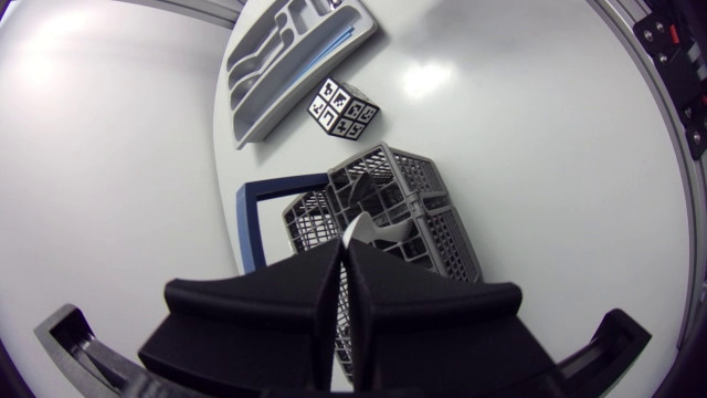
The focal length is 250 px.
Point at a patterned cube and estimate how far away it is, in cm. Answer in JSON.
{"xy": [343, 110], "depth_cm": 29.9}
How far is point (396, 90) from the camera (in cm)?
31.9
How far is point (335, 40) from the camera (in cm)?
38.3
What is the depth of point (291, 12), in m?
0.411
